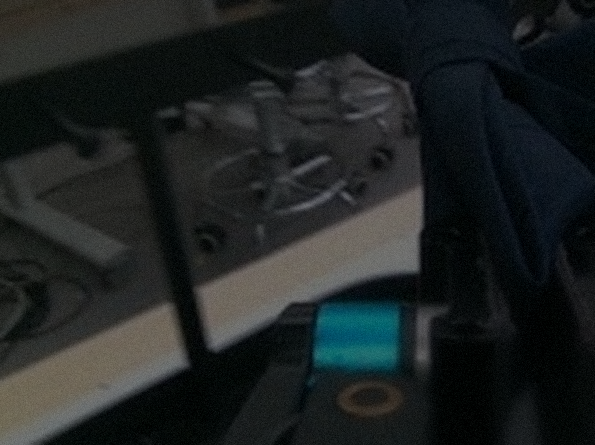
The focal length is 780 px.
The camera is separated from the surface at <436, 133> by 0.10 metres.
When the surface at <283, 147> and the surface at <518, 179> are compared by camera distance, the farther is the surface at <283, 147>.
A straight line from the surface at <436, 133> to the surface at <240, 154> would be 1.99 metres long.
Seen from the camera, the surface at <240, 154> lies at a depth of 2.08 metres.
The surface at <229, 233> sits 1.76 metres from the camera.
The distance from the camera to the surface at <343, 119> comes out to 2.13 metres.
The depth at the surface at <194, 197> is 1.93 metres.
